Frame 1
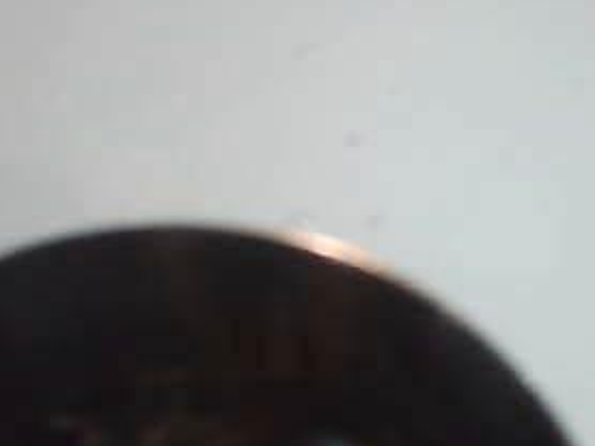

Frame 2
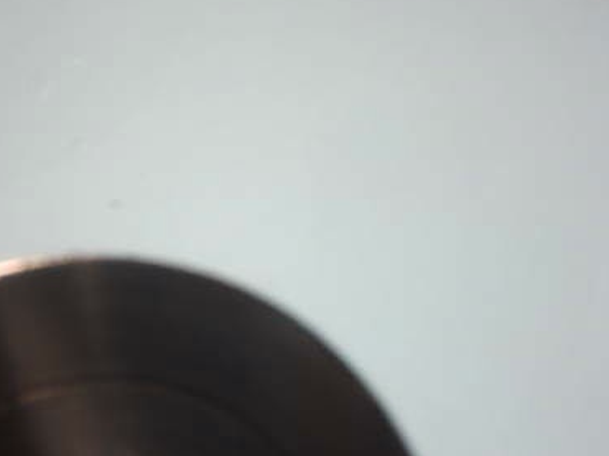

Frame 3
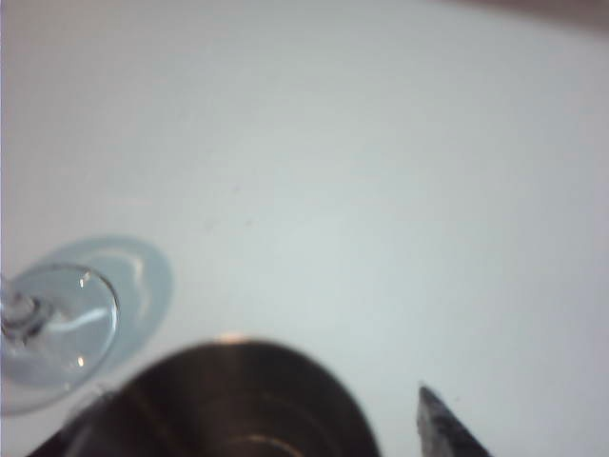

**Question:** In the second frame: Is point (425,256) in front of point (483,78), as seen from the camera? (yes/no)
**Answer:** Yes.

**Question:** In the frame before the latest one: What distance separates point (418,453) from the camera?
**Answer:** Maybe 9.3 in.

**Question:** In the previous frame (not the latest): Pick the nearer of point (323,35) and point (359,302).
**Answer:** Point (359,302).

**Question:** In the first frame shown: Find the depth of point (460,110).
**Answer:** The camera is 10.7 in from point (460,110).

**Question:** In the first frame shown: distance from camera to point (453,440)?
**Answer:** The depth is 8.6 in.

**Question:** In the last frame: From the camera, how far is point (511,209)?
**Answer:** That's 10.0 in.

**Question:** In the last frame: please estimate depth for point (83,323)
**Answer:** Approximately 8.0 in.

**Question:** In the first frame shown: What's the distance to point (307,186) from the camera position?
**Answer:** Estimated at 10.5 in.

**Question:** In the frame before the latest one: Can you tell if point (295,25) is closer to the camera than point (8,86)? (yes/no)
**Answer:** No.

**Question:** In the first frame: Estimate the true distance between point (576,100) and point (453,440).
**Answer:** About 4.1 in, straight-line.

